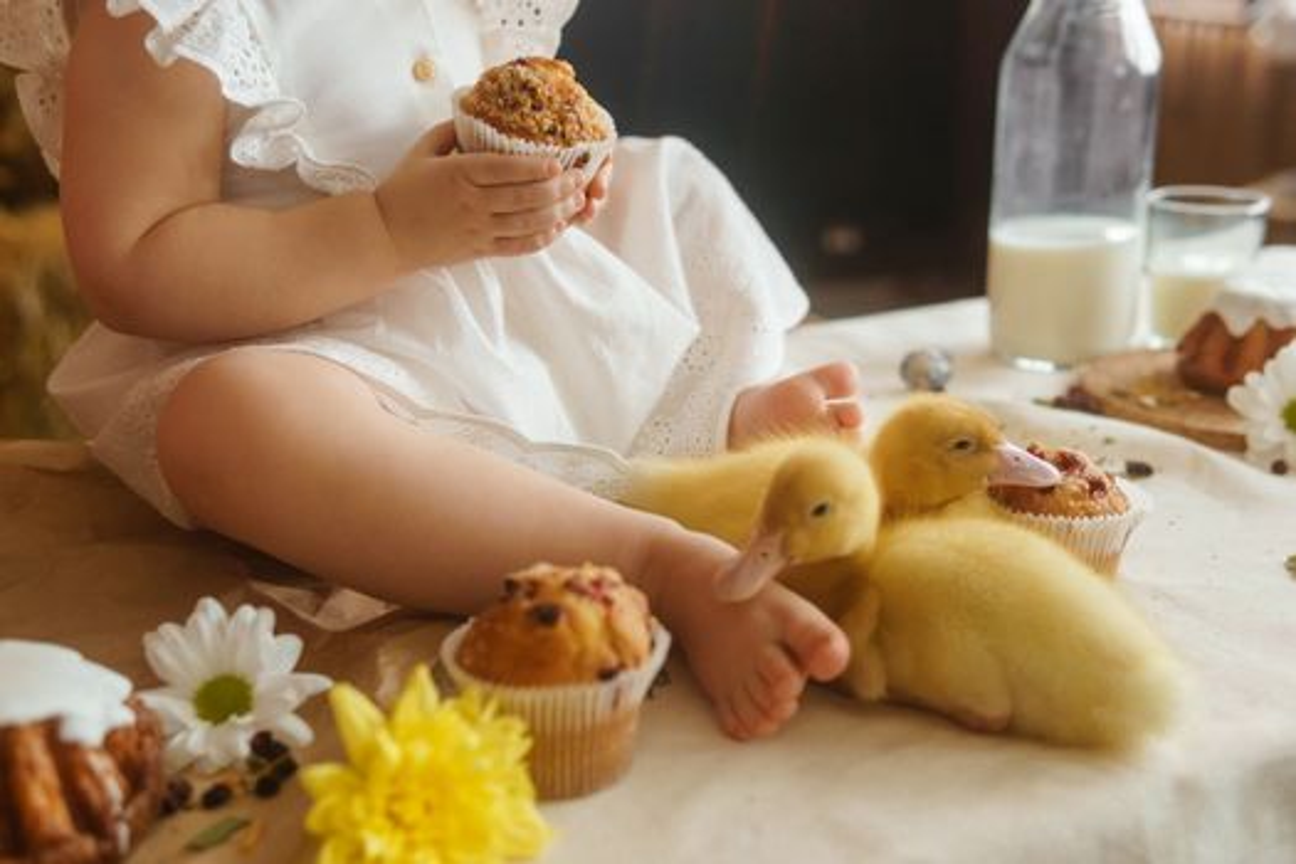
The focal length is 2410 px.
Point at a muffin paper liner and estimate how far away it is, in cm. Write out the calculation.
Position in the image: (571, 719)
Opposite edges: (455, 685), (635, 731)
Size in the image = sqrt((635 - 455)^2 + (731 - 685)^2) = 186 px
True size: about 5.7 cm
Distance = focal length * true size / size in the image = 2410 * 5.7 / 186 = 73.9 cm
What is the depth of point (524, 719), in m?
0.73
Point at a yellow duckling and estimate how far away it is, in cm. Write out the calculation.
Position in the image: (993, 601)
Opposite edges: (872, 448), (1117, 746)
Size in the image = sqrt((1117 - 872)^2 + (746 - 448)^2) = 386 px
True size: about 12.4 cm
Distance = focal length * true size / size in the image = 2410 * 12.4 / 386 = 77.4 cm
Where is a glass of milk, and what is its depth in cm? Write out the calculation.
Position in the image: (1196, 250)
Opposite edges: (1154, 344), (1230, 188)
Size in the image = sqrt((1230 - 1154)^2 + (344 - 188)^2) = 174 px
True size: about 9.1 cm
Distance = focal length * true size / size in the image = 2410 * 9.1 / 174 = 126.0 cm
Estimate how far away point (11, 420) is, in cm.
123.8
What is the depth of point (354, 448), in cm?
83.5
